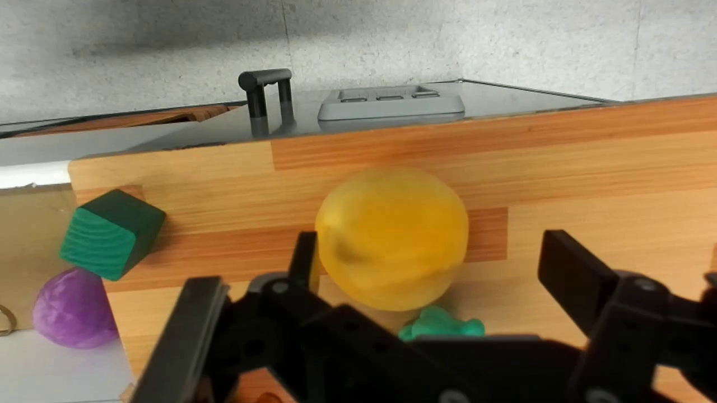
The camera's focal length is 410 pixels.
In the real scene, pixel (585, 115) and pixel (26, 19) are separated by 36.3 inches, point to point.
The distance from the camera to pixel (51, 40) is 29.2 inches.
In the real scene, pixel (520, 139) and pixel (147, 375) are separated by 7.3 inches, point to point.
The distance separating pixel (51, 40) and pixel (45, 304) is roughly 26.0 inches.
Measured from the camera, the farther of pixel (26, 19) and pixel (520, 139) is pixel (26, 19).
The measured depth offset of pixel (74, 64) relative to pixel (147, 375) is 26.4 inches.
